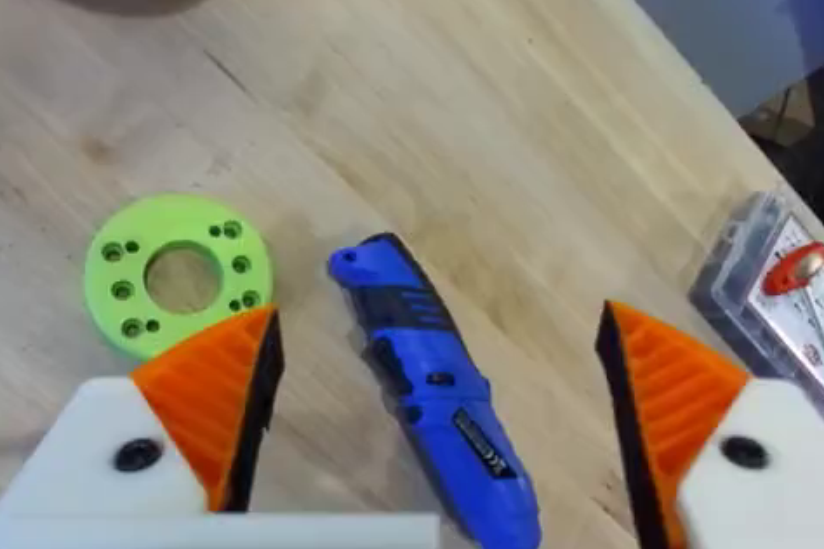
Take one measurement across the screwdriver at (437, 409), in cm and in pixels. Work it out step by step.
Actual span: about 5.3 cm
Edge pixels: (403, 428), (488, 383)
Span in pixels = sqrt((488 - 403)^2 + (428 - 383)^2) = 96 px
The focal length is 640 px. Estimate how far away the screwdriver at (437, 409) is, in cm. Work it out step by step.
Distance from the camera = focal length * actual span / span in pixels = 640 * 5.3 / 96 = 35.3 cm
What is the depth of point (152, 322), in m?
0.31
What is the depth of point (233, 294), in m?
0.33
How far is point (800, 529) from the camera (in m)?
0.10
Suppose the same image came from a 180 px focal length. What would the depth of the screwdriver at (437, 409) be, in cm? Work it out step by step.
Distance from the camera = focal length * actual span / span in pixels = 180 * 5.3 / 96 = 9.9 cm
